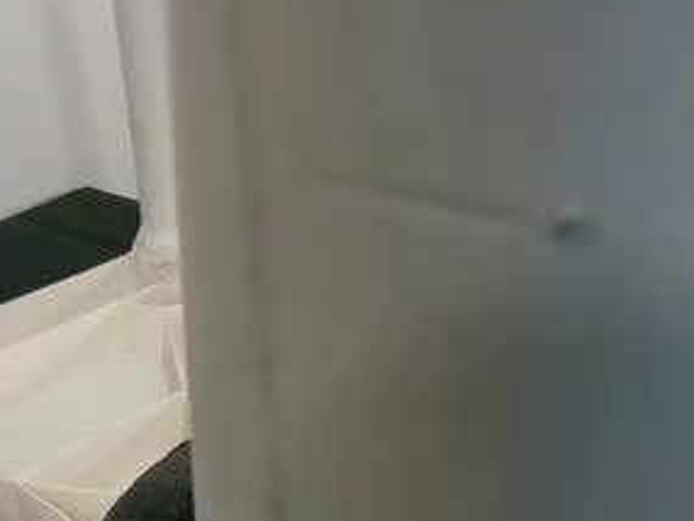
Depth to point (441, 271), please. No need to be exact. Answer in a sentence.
The depth is 52 millimetres.

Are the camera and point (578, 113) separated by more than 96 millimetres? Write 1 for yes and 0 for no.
0

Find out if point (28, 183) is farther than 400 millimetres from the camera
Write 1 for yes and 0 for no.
1

